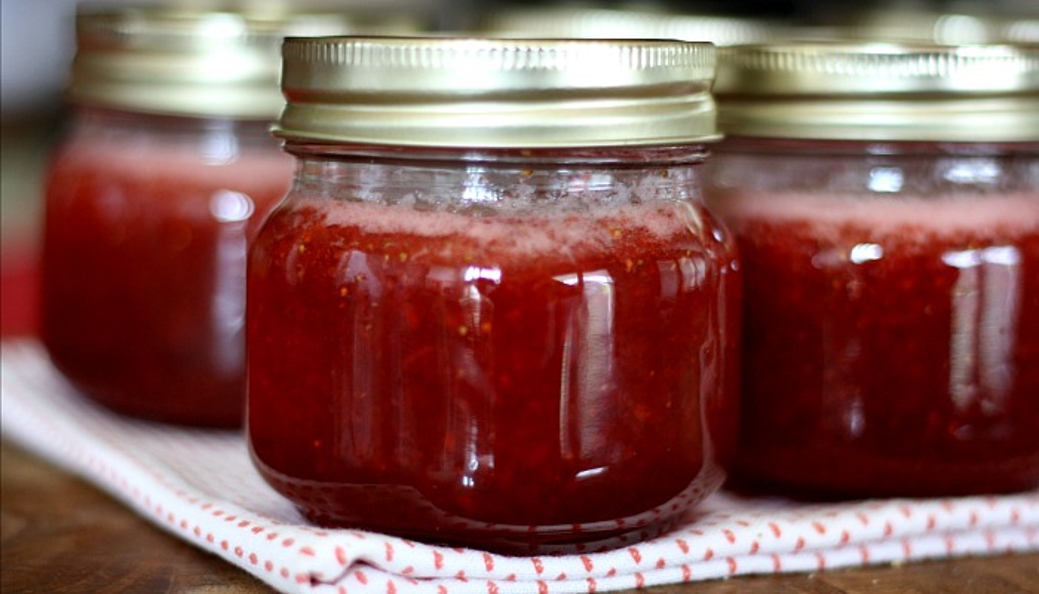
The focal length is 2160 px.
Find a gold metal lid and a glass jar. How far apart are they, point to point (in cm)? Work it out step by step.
Gold metal lid: at (497, 91), depth ≈ 35.2 cm
Glass jar: at (496, 293), depth ≈ 34.7 cm
Offset in the image plane ≈ 3.3 cm
Depth offset = 35.2 - 34.7 = 0.5 cm
Distance = √(offset in the image plane² + depth offset²) = √(3.3² + 0.5²) = 3.3 cm
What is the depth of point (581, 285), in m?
0.349
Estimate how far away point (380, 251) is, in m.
0.354
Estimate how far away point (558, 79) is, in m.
0.353
